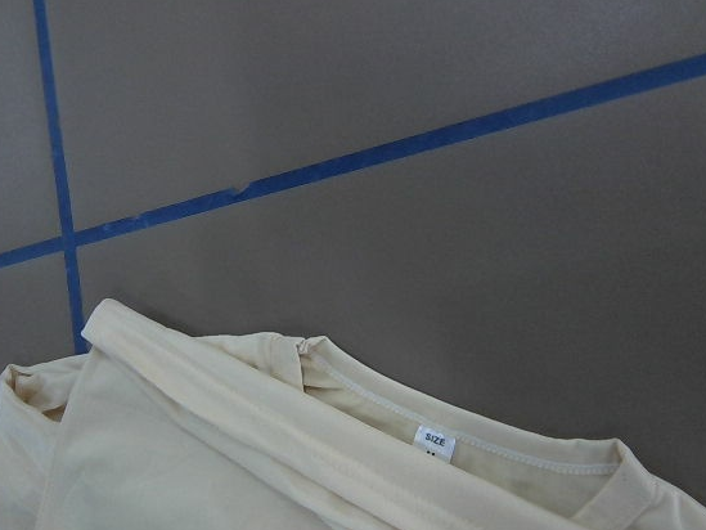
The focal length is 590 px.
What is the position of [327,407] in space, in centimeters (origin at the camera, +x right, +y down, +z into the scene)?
(-1.4, 7.7, 31.9)

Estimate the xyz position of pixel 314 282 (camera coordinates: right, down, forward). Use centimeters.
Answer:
(-2.2, 1.0, 33.3)

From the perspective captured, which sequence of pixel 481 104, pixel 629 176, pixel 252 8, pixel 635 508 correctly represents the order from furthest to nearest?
pixel 252 8 → pixel 481 104 → pixel 629 176 → pixel 635 508

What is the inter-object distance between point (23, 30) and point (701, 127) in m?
0.430

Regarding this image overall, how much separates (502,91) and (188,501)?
284 millimetres

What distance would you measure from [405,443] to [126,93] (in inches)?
10.94

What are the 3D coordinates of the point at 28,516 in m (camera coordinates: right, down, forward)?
(-0.207, 0.161, 0.370)

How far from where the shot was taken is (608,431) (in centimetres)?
28.2

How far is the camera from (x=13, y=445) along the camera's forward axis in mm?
374

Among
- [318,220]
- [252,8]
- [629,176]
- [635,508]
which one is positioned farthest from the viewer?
[252,8]

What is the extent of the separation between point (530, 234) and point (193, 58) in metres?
0.229

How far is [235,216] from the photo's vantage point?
1.149 feet

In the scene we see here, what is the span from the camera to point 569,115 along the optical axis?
30.0 cm

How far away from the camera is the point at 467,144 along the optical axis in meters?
0.314

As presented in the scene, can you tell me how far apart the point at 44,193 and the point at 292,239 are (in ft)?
0.614

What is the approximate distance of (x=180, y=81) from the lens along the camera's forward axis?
1.213 ft

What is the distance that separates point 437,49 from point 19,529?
1.275 ft

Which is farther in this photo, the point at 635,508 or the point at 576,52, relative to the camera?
the point at 576,52

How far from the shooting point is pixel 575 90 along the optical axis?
0.301m

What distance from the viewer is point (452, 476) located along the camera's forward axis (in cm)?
28.3

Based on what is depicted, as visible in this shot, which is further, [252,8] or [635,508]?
[252,8]

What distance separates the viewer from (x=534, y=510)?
26.9cm
